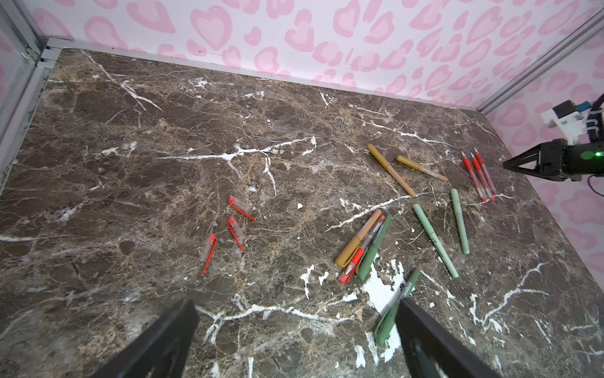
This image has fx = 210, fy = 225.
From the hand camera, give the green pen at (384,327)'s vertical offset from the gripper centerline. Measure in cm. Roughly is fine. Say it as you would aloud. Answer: Down by twenty-one centimetres
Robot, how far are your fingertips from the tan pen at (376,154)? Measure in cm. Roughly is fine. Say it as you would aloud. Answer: Forty-two centimetres
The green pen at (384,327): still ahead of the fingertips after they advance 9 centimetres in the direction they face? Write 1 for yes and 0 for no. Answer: 1
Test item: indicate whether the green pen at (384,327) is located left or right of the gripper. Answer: Right
